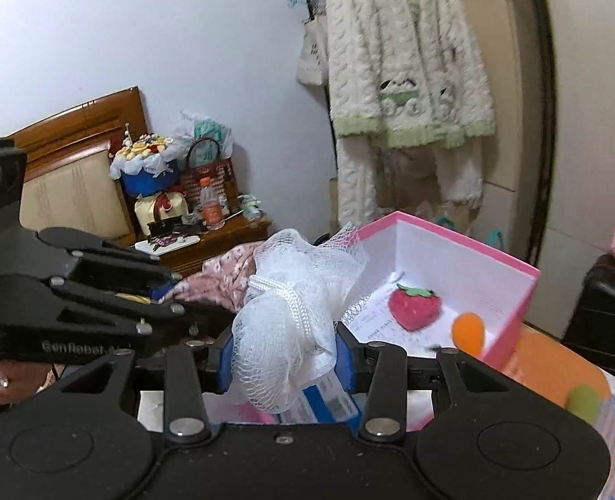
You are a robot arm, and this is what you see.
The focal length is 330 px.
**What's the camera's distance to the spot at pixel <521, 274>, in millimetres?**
291 mm

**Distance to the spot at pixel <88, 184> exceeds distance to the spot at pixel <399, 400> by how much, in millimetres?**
900 mm

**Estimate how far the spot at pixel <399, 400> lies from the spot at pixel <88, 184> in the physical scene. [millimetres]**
1223 mm

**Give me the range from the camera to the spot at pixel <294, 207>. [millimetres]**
1539 mm

